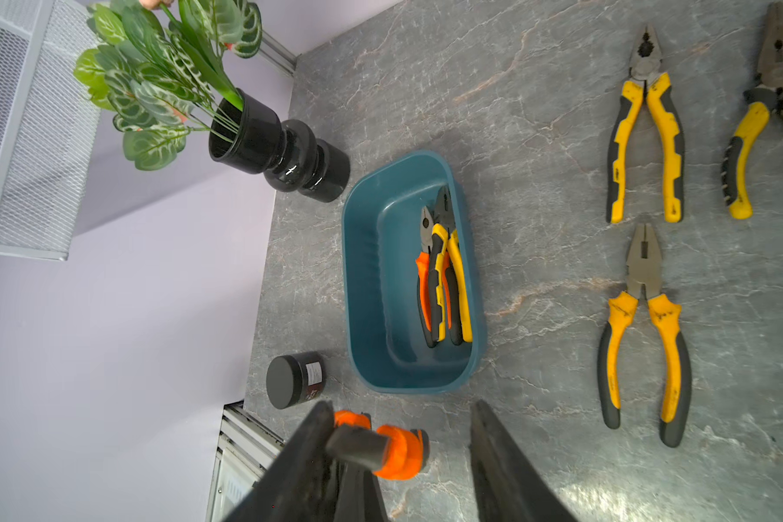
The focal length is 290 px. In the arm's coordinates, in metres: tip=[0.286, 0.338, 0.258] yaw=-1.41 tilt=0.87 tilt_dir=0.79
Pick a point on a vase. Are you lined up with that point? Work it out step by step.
Vase: pixel (290, 167)
Spot straight below the gripper: (399, 420)
Gap right in the picture ≈ -0.289 m
Gap up in the picture ≈ 0.227 m
Picture right, in the arm's axes = (cos(yaw), sin(yaw)) = (cos(-1.41), sin(-1.41)) = (0.160, -0.987)
Picture up, in the arm's axes = (-sin(yaw), cos(yaw)) = (0.987, 0.160)
Move = gap right × picture right + gap up × picture up = -0.289 × (0.160, -0.987) + 0.227 × (0.987, 0.160) = (0.178, 0.322) m
New position = tip + move = (0.286, 0.338) + (0.178, 0.322) = (0.464, 0.660) m
Length of the move = √(0.178² + 0.322²) = 0.368 m
Lined up (within 0.02 m)? 0.368 ≥ 0.02, so no
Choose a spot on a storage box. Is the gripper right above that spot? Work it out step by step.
Storage box: pixel (363, 279)
Spot straight below the gripper: (399, 420)
Gap right in the picture ≈ -0.200 m
Gap up in the picture ≈ 0.078 m
Picture right, in the arm's axes = (cos(yaw), sin(yaw)) = (cos(-1.41), sin(-1.41)) = (0.160, -0.987)
Picture up, in the arm's axes = (-sin(yaw), cos(yaw)) = (0.987, 0.160)
Move = gap right × picture right + gap up × picture up = -0.200 × (0.160, -0.987) + 0.078 × (0.987, 0.160) = (0.045, 0.210) m
New position = tip + move = (0.286, 0.338) + (0.045, 0.210) = (0.331, 0.548) m
Length of the move = √(0.045² + 0.210²) = 0.215 m
Lined up (within 0.02 m)? 0.215 ≥ 0.02, so no
